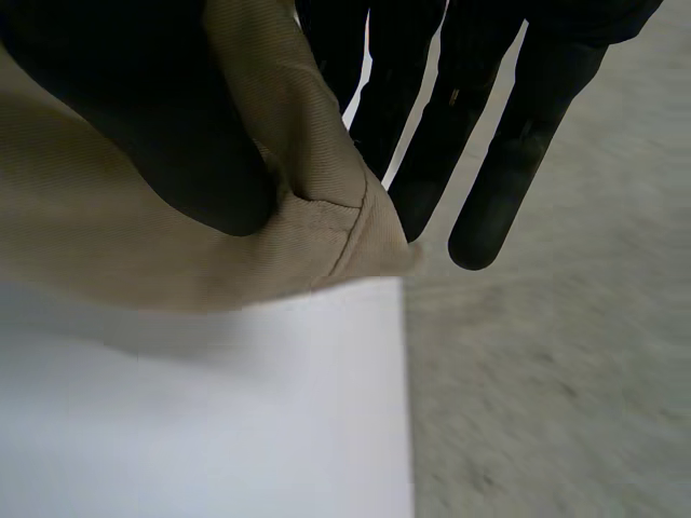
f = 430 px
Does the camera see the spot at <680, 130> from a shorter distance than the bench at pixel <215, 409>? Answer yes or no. no
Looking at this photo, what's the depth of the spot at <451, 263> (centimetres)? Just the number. 53.7
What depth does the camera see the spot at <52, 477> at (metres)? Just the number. 0.214
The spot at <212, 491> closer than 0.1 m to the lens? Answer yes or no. no
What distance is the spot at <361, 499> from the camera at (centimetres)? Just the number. 37.1
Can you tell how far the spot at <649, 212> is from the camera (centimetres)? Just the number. 46.0
